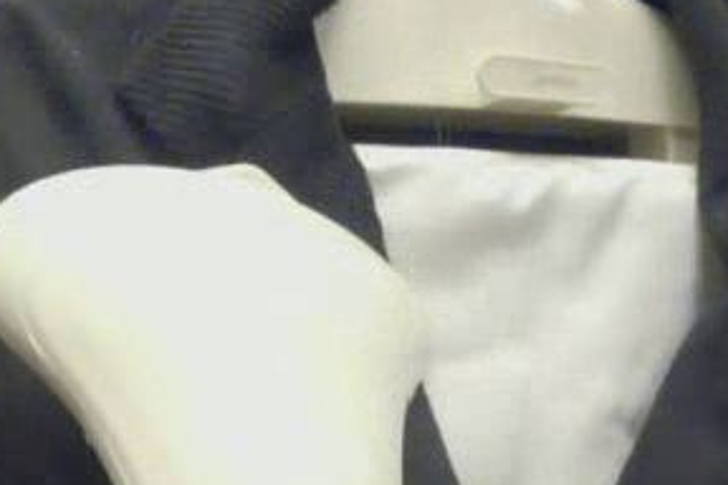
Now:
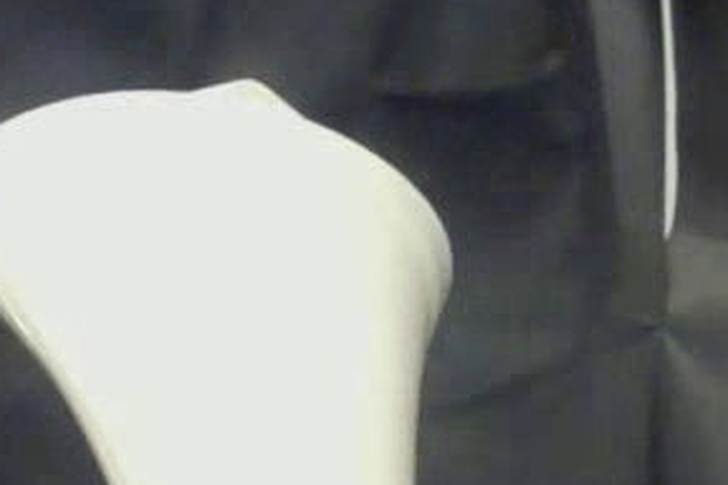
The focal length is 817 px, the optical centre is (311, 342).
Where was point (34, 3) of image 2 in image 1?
out of view
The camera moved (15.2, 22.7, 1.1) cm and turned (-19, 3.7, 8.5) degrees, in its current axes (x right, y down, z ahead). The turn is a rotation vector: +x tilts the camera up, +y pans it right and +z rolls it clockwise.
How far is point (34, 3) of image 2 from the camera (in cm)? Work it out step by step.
In image 1: out of view, so can't triangulate
Estimated depth ≈ 23.9 cm
